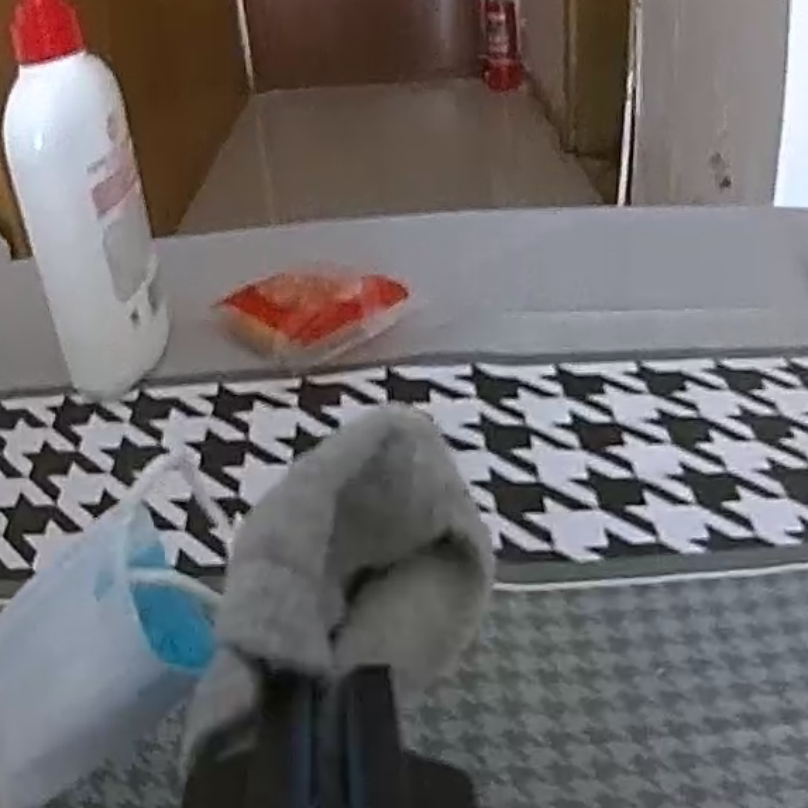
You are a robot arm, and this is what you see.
If the camera faces along -z, as in OpenGL, which would have the larger z coordinate, the pump bottle located at (85, 213) or the grey sock located at (374, 516)?
the grey sock
If the photo were a map with north at the top, would the grey sock located at (374, 516) be south of the red snack packet located at (317, 312)?
yes
If this shot were displayed unmirrored, unlike a selfie preview, is the grey sock located at (374, 516) on the right or left of the pump bottle located at (85, 213)?
right
If a caption for this image read 'the pump bottle located at (85, 213) is on the left, the red snack packet located at (317, 312) is on the right', would the caption contain an error?
no
Which side of the frame, left or right, holds the houndstooth table cloth located at (677, 467)?
right
If this picture were projected onto a translucent screen, which side would the houndstooth table cloth located at (677, 467) be on for someone watching from behind it: right or left?
left
